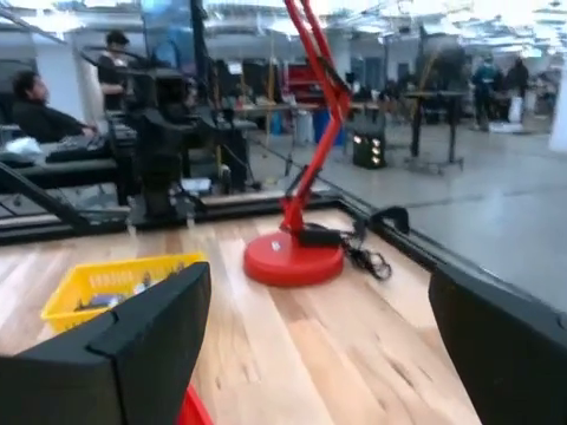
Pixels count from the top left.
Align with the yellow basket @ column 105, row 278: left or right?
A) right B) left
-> B
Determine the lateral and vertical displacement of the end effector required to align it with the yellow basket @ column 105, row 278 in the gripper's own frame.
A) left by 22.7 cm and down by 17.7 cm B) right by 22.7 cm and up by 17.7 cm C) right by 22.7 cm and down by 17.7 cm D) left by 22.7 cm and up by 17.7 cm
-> A
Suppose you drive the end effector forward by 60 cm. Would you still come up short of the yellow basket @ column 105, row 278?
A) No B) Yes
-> A
